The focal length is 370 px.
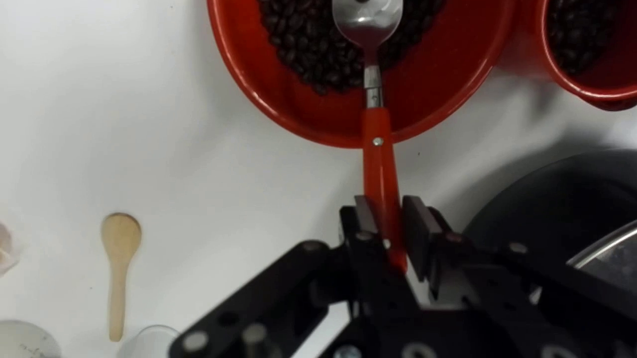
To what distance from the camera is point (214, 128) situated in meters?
0.263

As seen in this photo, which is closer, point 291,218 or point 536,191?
point 536,191

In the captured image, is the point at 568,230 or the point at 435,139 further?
the point at 435,139

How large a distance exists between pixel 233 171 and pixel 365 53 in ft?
0.428

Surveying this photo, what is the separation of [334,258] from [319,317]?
0.020 m

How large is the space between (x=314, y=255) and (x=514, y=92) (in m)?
0.220

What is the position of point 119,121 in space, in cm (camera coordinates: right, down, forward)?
(-14.1, -4.2, 25.9)

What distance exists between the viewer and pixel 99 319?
12.48 inches

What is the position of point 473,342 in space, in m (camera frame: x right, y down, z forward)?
(0.036, 0.038, 0.086)

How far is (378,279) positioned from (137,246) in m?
0.255

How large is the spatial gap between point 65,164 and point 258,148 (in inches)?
5.58

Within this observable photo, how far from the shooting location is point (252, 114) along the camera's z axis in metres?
0.260

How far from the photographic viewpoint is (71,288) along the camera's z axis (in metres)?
0.306

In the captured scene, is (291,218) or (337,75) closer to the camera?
(337,75)

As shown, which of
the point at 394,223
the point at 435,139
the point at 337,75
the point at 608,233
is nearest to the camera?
the point at 394,223

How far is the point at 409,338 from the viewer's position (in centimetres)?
7.6

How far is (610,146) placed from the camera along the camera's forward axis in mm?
279

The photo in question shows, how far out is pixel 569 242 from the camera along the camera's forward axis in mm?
201

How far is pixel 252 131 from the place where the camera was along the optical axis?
265 mm

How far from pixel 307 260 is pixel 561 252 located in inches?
6.37

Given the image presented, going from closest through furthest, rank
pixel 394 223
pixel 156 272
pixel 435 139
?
pixel 394 223
pixel 435 139
pixel 156 272

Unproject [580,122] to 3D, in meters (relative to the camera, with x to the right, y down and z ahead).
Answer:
(0.194, -0.042, 0.271)

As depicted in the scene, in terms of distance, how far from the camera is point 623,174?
0.225 metres
